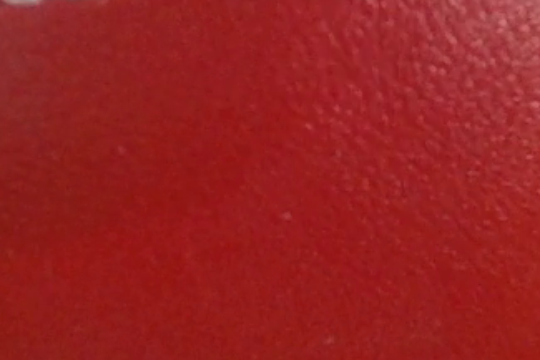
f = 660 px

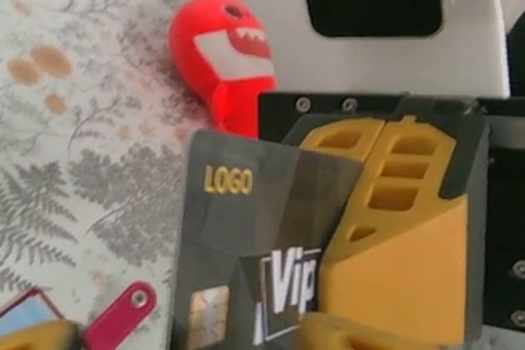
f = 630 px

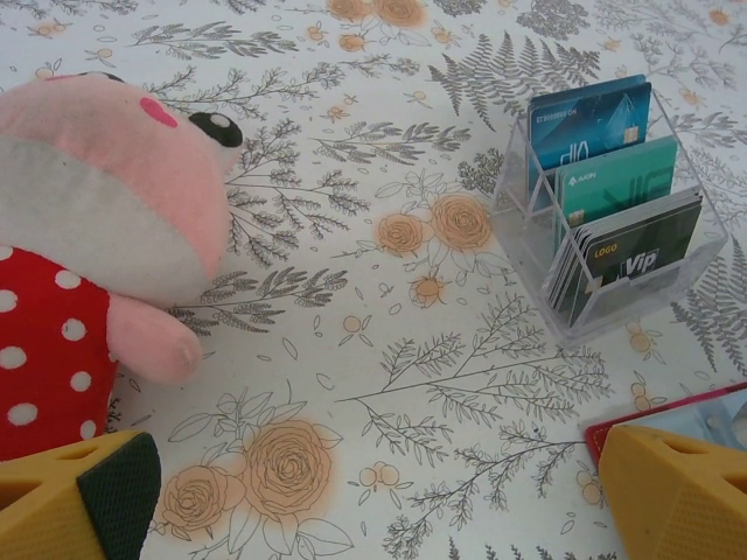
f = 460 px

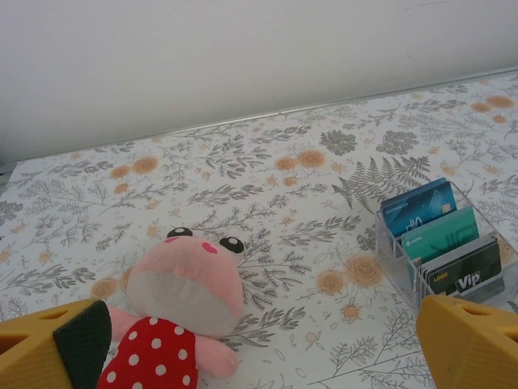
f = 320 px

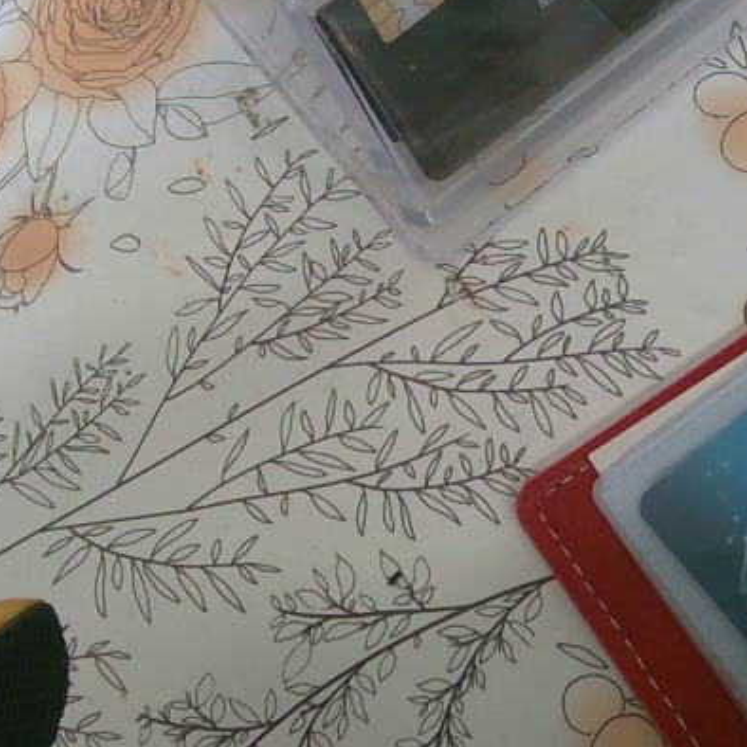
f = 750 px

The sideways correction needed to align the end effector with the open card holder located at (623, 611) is 0.029 meters right.
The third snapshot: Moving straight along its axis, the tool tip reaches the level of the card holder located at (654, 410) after 0.132 meters.
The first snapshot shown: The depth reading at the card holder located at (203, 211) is 0.056 meters.
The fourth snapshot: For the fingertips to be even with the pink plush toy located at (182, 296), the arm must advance 0.140 meters.
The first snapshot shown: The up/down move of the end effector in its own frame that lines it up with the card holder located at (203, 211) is 0.040 meters up.
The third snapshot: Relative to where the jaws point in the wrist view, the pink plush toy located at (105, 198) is 0.026 meters up.
